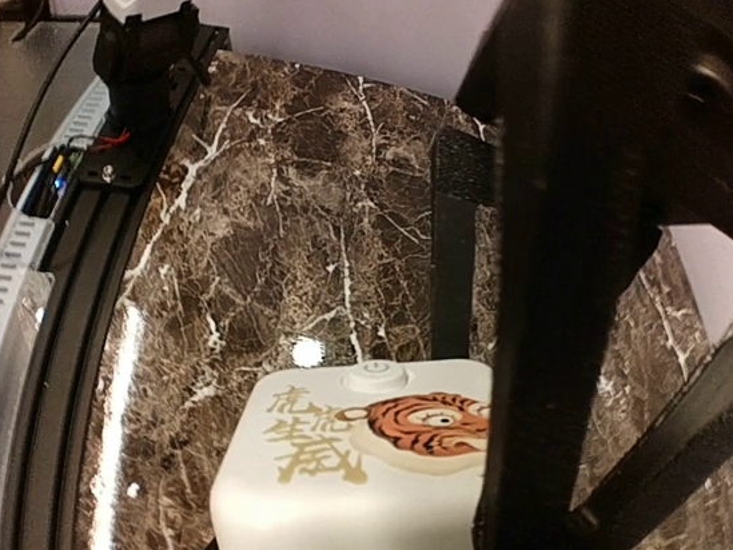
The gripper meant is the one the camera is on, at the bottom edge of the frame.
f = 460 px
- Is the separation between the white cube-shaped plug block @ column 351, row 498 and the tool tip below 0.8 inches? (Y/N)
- N
